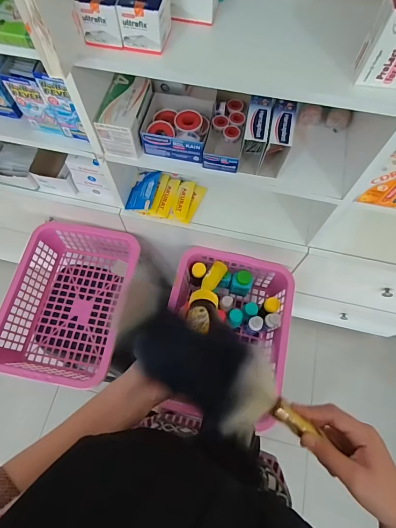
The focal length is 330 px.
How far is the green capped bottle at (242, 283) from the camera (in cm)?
95.3
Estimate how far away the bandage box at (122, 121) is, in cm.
63.8
